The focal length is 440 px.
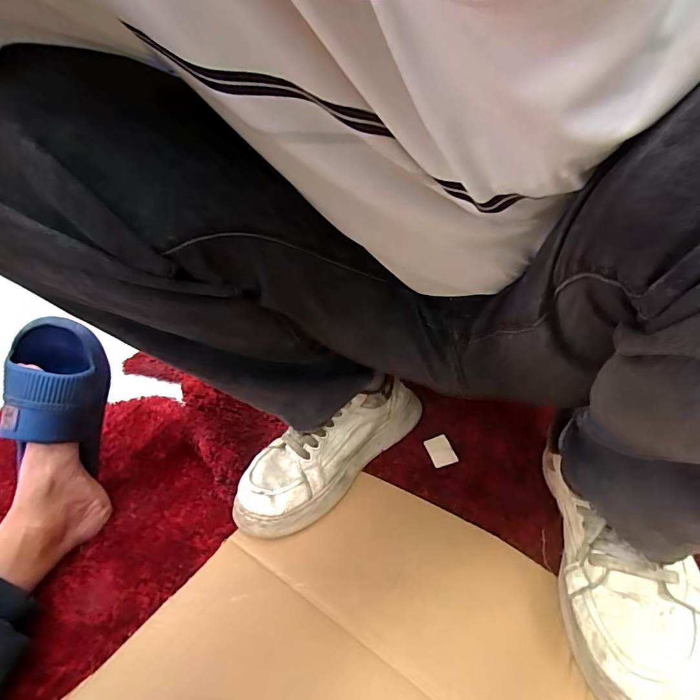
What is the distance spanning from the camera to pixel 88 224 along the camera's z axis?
23.2cm

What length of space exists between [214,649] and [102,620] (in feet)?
0.401

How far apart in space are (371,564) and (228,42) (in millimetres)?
439

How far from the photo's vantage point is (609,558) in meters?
0.368

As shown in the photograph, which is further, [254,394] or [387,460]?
[387,460]

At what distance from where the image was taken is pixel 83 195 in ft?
0.732

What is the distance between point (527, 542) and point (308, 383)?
0.279 metres

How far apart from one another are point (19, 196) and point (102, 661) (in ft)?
1.364

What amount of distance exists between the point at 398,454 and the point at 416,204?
1.273ft

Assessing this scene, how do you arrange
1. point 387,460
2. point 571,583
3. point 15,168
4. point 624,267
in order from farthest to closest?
point 387,460, point 571,583, point 15,168, point 624,267

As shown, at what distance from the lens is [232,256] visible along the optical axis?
27.7 cm

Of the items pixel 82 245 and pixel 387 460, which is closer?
pixel 82 245

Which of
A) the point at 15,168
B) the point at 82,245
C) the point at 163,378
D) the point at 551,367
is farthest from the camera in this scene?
the point at 163,378

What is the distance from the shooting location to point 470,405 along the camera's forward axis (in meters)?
0.612

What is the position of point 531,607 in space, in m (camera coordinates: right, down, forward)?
(0.166, 0.236, 0.401)

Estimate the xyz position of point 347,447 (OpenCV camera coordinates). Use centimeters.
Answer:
(-0.3, 11.6, 52.3)

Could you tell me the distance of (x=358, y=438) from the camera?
53.4 centimetres

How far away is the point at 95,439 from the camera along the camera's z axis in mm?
540

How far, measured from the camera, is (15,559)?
437 millimetres

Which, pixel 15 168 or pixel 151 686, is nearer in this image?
pixel 15 168

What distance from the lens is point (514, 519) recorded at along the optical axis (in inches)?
18.66

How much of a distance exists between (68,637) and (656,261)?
0.552 m

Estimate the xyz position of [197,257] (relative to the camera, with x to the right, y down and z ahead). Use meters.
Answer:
(-0.092, -0.056, 0.264)
